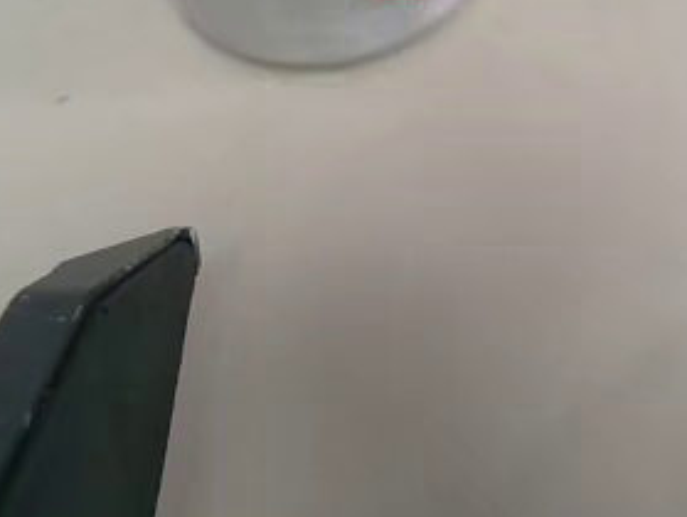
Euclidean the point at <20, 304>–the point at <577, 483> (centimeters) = 5.8
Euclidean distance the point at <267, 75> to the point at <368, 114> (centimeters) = 1.8
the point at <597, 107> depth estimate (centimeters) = 12.8
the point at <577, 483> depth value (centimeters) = 10.0
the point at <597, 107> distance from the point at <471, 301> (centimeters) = 3.5
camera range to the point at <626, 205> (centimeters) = 11.8
